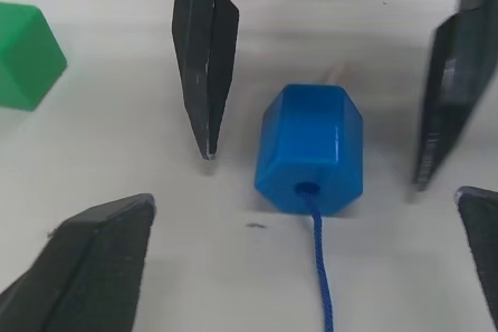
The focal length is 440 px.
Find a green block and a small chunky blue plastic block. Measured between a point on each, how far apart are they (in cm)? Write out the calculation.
Green block: pixel (2, 53), depth ≈ 15.3 cm
Small chunky blue plastic block: pixel (313, 125), depth ≈ 12.5 cm
Offset in the image plane ≈ 10.9 cm
Depth offset = 15.3 - 12.5 = 2.8 cm
Distance = sqrt(offset in the image plane^2 + depth offset^2) = sqrt(10.9^2 + 2.8^2) = 11.3 cm
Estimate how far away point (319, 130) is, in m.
0.124
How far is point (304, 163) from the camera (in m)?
0.118
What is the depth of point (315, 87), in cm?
13.3
